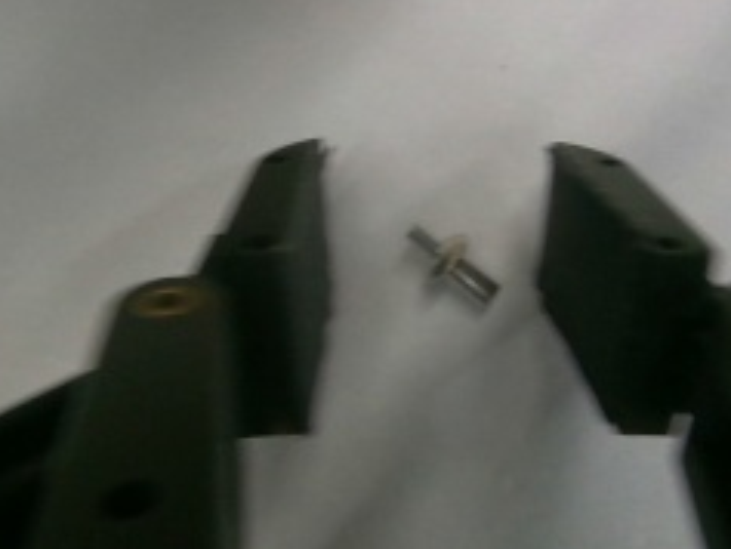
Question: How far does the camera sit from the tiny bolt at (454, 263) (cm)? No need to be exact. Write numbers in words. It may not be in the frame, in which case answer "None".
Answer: Eleven centimetres

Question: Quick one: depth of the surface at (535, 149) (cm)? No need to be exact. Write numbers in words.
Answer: Eleven centimetres

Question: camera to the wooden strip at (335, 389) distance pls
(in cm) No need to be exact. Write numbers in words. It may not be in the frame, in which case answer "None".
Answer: None

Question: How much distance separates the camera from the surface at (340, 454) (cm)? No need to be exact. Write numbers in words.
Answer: Eleven centimetres

